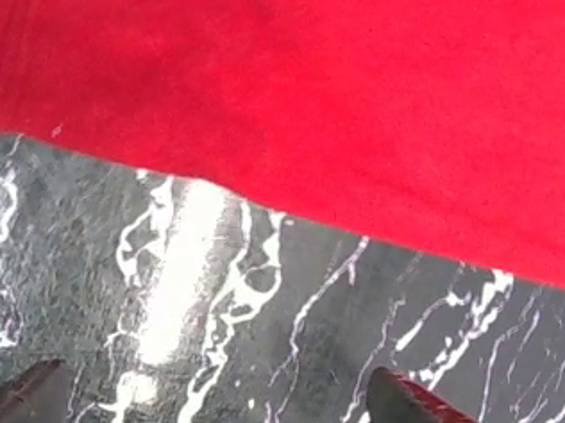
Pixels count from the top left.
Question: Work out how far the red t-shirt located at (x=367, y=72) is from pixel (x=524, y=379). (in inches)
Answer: 9.6 in.

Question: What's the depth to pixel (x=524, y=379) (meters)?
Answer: 0.422 m.

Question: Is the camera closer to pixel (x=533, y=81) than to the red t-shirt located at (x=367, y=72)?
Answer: No.

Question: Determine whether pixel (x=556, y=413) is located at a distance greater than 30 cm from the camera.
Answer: Yes.

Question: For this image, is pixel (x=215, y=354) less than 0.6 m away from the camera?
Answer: Yes.

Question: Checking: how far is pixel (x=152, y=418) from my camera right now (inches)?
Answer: 10.6 in.

